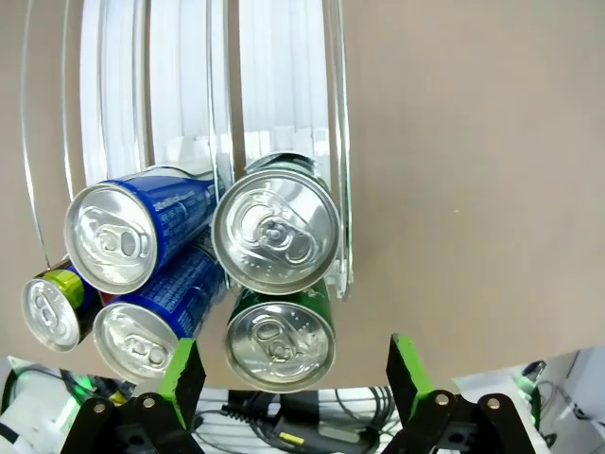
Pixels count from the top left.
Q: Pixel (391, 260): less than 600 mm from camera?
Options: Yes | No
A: Yes
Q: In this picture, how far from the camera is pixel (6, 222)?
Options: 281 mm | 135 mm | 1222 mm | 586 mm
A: 281 mm
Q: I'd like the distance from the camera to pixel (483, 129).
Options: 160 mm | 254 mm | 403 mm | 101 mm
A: 254 mm
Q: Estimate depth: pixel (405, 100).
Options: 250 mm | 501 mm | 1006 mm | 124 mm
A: 250 mm
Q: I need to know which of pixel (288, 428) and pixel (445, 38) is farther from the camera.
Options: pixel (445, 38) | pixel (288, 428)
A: pixel (288, 428)
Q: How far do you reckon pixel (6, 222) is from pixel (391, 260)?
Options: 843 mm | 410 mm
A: 410 mm
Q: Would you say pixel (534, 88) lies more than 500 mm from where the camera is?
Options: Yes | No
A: No
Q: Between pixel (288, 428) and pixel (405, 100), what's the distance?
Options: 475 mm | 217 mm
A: 475 mm
